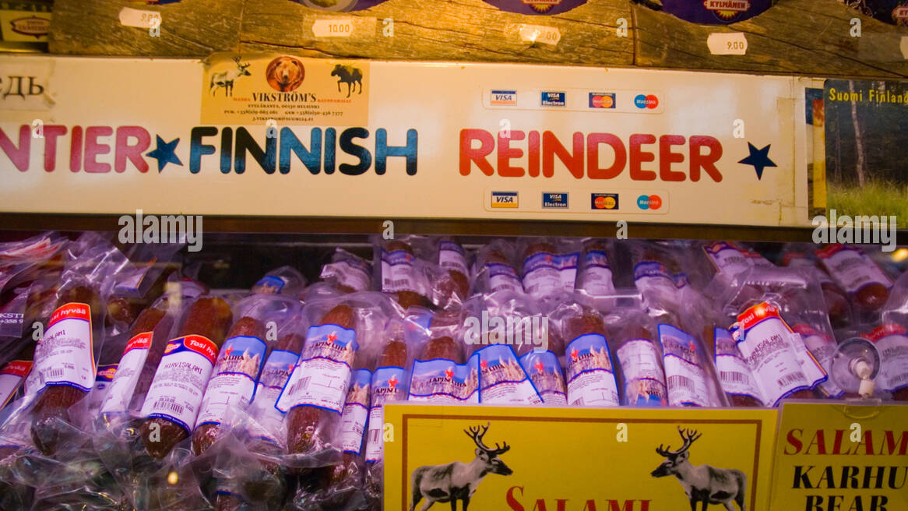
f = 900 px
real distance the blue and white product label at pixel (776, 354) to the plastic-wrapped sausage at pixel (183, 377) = 0.521 metres.
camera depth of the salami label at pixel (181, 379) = 0.781 metres.
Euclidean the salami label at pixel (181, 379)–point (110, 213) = 0.151 metres.
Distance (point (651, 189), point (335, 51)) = 0.287 metres.
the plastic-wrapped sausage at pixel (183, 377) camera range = 0.783 metres.
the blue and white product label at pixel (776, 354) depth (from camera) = 0.795 metres.
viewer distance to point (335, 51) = 0.747 metres.
